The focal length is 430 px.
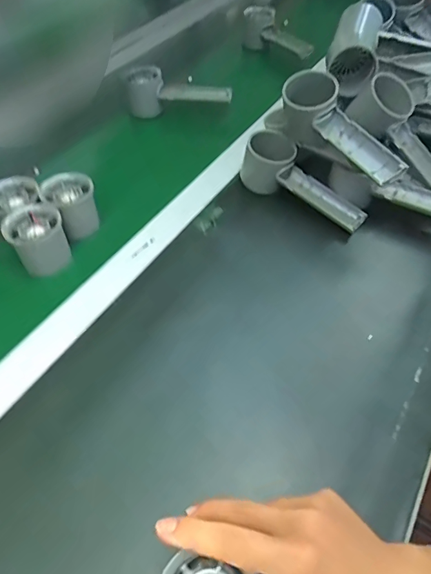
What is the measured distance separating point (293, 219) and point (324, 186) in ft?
0.174

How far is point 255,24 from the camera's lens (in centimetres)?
77.2

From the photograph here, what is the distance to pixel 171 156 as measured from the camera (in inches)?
26.46

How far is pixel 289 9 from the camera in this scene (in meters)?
1.023

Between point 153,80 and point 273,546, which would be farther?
point 153,80

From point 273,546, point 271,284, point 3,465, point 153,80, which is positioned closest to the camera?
point 273,546

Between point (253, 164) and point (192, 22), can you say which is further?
point (192, 22)

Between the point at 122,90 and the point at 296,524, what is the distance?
2.039 feet

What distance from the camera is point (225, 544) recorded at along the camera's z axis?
0.229 m

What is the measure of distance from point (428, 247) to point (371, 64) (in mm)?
222

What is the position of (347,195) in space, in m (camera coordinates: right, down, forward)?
(0.149, -0.104, 0.480)

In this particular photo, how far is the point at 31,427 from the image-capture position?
36.8 centimetres

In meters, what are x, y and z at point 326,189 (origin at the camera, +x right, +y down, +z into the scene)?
(0.128, -0.113, 0.493)

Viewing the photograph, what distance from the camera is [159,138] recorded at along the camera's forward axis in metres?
0.667

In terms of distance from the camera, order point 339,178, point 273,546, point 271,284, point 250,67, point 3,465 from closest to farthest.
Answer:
1. point 273,546
2. point 3,465
3. point 339,178
4. point 271,284
5. point 250,67

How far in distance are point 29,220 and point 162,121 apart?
0.310m

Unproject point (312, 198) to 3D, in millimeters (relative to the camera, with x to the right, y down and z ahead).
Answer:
(110, -101, 484)

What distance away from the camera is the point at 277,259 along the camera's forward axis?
53.3 cm

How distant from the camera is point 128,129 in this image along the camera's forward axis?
26.52 inches

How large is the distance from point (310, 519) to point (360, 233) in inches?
12.68

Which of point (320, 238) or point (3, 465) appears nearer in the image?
point (3, 465)

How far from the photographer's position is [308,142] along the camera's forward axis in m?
0.484

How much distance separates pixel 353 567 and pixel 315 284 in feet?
1.110
